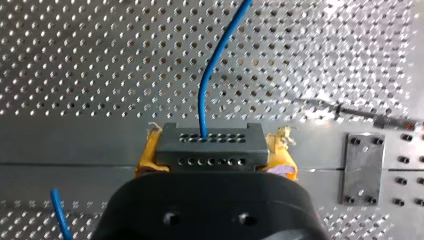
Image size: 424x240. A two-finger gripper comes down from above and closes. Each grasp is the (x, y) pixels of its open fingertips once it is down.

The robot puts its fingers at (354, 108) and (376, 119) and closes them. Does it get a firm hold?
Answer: No

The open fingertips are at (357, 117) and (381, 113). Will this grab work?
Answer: No

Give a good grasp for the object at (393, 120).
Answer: [[365, 126], [373, 104]]

